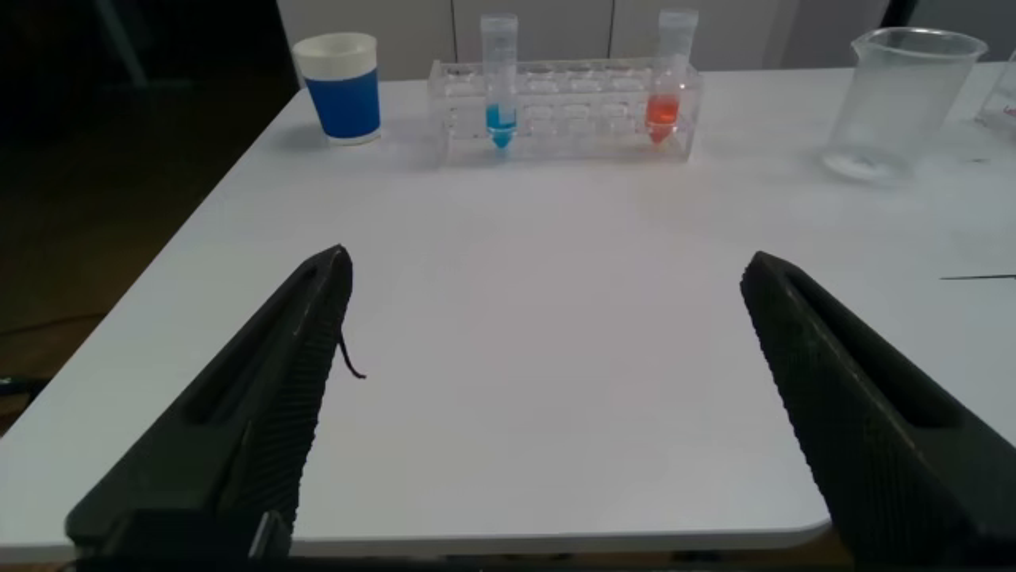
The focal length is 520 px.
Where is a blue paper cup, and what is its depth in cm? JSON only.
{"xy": [337, 56], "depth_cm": 45.8}
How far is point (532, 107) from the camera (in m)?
0.457
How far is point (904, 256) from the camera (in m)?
0.363
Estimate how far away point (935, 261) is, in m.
0.357
